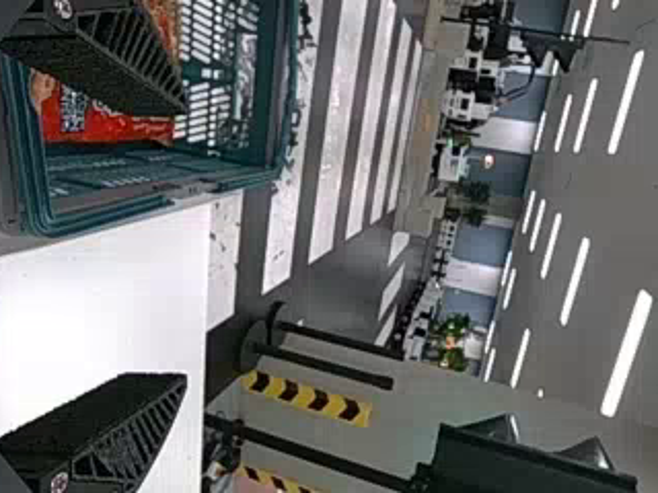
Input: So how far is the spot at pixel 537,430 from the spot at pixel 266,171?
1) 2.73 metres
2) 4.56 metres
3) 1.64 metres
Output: 1
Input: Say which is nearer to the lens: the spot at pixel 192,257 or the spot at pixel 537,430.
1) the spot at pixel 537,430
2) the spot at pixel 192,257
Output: 2
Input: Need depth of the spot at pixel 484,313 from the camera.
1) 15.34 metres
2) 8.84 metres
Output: 1
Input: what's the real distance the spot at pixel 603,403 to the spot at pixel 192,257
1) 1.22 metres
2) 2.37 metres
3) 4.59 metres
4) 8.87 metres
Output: 3
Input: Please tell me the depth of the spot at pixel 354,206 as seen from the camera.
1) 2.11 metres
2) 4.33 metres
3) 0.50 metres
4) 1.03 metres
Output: 2
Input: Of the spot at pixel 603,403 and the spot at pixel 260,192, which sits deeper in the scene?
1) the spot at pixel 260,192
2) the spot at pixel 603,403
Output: 2
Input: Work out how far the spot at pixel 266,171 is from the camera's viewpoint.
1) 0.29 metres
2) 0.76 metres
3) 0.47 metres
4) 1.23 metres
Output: 3
